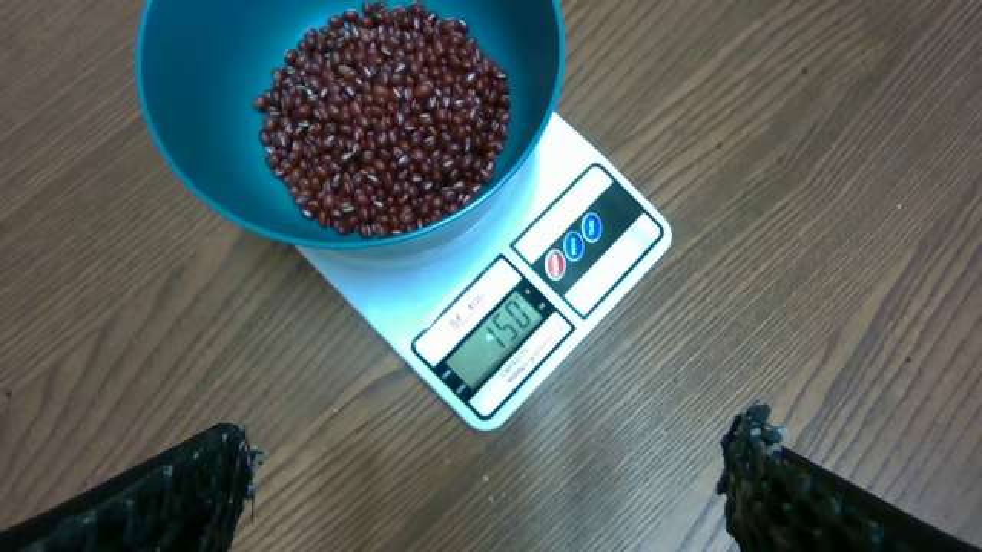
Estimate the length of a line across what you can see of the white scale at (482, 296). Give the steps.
Real span ≈ 15.1 cm
Opposite edges: (391, 345), (591, 145)
Span in pixels = √((591 - 391)² + (345 - 145)²) = 283 px
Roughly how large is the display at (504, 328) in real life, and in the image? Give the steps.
Real span ≈ 5.1 cm
Opposite edges: (458, 374), (529, 304)
Span in pixels = √((529 - 458)² + (374 - 304)²) = 100 px
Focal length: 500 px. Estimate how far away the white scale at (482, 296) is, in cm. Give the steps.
Depth = focal length × real span / span in pixels = 500 × 15.1 / 283 = 26.7 cm
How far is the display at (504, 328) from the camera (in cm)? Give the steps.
Depth = focal length × real span / span in pixels = 500 × 5.1 / 100 = 25.5 cm
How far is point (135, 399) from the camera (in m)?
0.267
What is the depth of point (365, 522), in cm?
25.7
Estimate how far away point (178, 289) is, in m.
0.278
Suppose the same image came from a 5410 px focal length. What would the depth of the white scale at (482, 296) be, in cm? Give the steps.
Depth = focal length × real span / span in pixels = 5410 × 15.1 / 283 = 288.7 cm
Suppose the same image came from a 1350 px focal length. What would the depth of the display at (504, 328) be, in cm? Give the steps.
Depth = focal length × real span / span in pixels = 1350 × 5.1 / 100 = 68.8 cm
